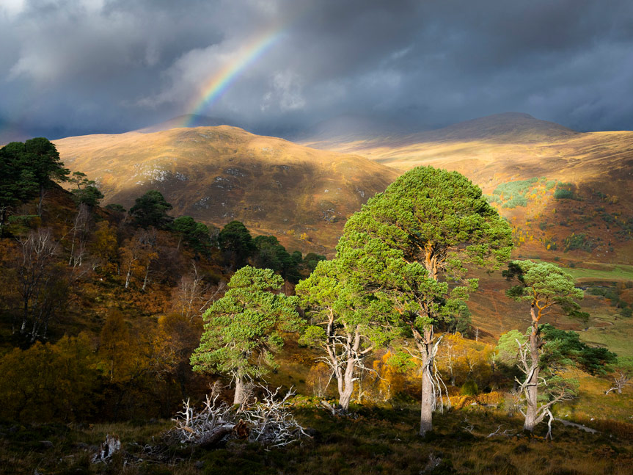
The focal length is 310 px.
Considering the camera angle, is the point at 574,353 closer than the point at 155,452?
No

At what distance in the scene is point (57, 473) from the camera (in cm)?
741

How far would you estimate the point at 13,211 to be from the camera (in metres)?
47.3

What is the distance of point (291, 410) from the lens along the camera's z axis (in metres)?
19.0

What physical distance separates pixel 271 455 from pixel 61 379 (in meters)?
18.7

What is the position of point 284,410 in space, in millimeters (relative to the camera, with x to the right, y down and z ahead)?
(-1606, 8545, 14976)

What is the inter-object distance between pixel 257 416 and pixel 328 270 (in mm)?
9263

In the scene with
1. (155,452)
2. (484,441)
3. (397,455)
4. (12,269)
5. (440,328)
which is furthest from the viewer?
(440,328)

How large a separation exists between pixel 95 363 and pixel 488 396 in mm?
42619

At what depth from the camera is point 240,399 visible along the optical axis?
78.4 ft

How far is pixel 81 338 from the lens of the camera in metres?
23.6

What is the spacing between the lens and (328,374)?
39819 millimetres

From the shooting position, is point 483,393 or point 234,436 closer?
point 234,436

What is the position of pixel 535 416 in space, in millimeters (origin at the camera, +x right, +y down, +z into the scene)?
(15605, 12853, 22564)

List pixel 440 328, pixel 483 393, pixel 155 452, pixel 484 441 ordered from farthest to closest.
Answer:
pixel 440 328, pixel 483 393, pixel 484 441, pixel 155 452

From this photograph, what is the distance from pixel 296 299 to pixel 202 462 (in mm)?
13693

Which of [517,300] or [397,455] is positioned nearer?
[397,455]

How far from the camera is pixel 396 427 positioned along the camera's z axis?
18263 millimetres

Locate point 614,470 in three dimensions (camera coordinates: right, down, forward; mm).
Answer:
(11547, 9058, 12378)

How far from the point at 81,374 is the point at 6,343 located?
12.6 metres

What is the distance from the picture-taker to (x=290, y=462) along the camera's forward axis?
1025 centimetres

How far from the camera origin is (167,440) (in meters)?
10.5

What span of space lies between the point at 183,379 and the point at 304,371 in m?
18.7
